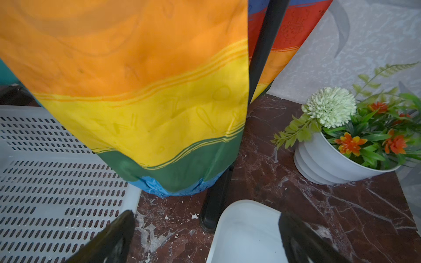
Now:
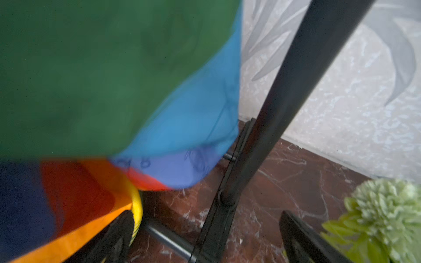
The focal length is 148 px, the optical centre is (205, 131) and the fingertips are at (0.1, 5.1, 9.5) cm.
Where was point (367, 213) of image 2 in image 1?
[311, 107]
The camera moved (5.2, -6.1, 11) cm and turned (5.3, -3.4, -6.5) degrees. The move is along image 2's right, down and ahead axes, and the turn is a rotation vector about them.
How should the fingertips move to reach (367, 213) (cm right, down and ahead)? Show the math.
Same point in image 1: (311, 107)
Lens distortion: small, but non-square pixels can throw off triangulation
Estimated depth ≈ 12.9 cm
Right of the camera ≈ 14.2 cm
Down from the camera ≈ 6.6 cm
Offset = (right, down, depth) − fingertips = (14.2, 6.6, 12.9) − (0.1, 5.1, 9.5) = (14.1, 1.5, 3.4) cm
Between the fingers? no
